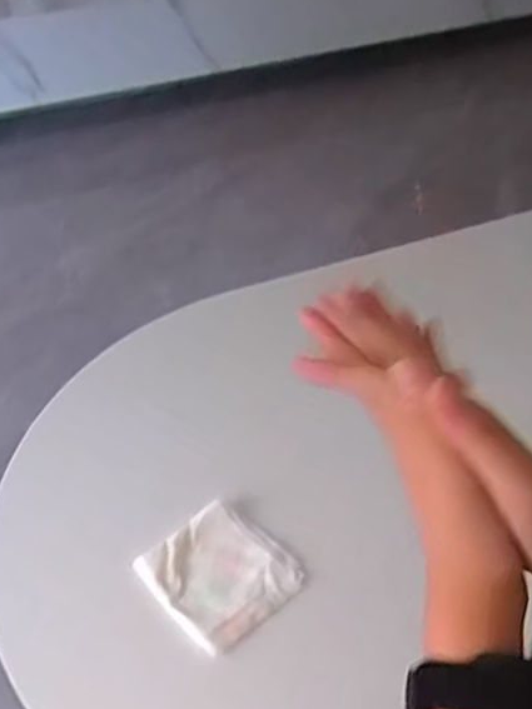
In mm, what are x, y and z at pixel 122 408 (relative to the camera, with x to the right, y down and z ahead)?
(-153, 56, 844)

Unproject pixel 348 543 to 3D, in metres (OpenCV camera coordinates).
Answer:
(0.068, 0.153, 0.640)

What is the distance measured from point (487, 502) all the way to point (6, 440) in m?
1.067

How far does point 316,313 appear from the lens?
393 millimetres

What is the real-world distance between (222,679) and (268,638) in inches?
1.70

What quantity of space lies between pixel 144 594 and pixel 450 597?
0.342m

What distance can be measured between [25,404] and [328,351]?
41.44 inches

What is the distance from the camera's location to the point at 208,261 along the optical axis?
1589 mm

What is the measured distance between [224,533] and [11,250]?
1499 mm

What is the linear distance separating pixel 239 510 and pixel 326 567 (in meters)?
0.083

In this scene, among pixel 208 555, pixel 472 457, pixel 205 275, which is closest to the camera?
pixel 472 457

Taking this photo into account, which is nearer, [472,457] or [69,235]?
[472,457]

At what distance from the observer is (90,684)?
1.861 feet

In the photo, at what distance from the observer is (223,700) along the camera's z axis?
0.550 m

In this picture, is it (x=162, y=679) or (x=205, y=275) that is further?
(x=205, y=275)

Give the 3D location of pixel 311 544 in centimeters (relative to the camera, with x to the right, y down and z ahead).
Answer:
(3.6, 15.0, 62.6)

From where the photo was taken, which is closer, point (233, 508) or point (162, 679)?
point (162, 679)

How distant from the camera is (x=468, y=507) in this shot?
32.8 cm

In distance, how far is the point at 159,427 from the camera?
0.874 metres

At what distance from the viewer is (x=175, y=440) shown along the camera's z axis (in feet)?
2.893

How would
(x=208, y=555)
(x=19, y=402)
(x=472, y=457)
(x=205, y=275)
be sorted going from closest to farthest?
1. (x=472, y=457)
2. (x=208, y=555)
3. (x=19, y=402)
4. (x=205, y=275)

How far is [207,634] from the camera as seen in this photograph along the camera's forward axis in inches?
22.91

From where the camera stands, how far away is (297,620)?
59.2 centimetres
